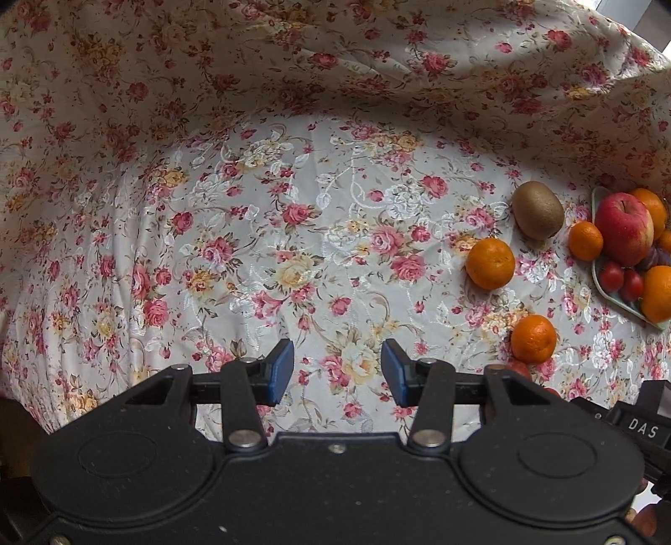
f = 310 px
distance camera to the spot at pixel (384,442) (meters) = 0.06
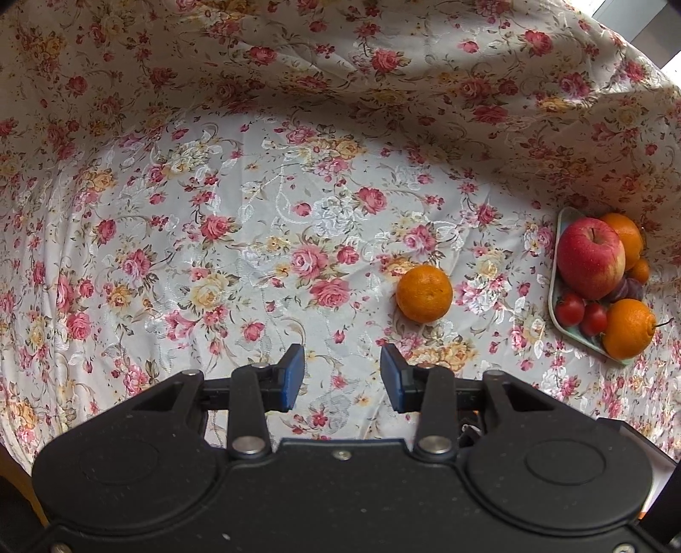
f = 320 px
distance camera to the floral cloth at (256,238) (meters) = 0.25
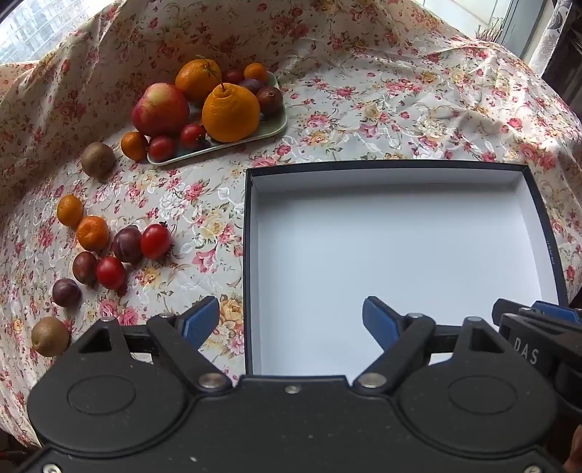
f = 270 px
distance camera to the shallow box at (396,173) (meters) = 0.25
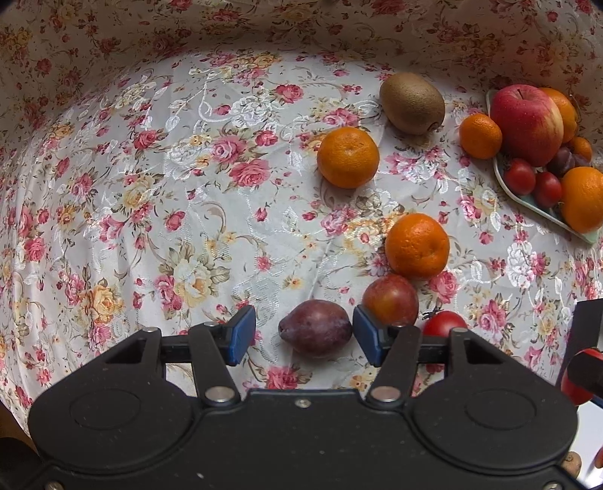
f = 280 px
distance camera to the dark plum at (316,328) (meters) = 0.15
